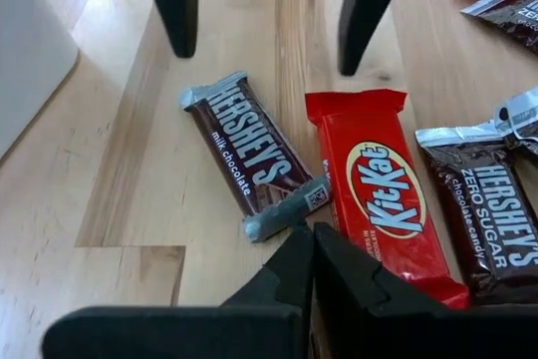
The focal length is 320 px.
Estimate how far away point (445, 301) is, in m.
0.090
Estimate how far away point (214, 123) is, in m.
0.127
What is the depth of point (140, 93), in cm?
14.3
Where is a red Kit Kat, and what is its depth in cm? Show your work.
Pixel: (382, 213)
Edges: (335, 216), (420, 189)
Span in pixels = √((420 − 335)² + (216 − 189)²) = 89 px
Real span ≈ 2.9 cm
Distance = focal length × real span / span in pixels = 320 × 2.9 / 89 = 10.4 cm
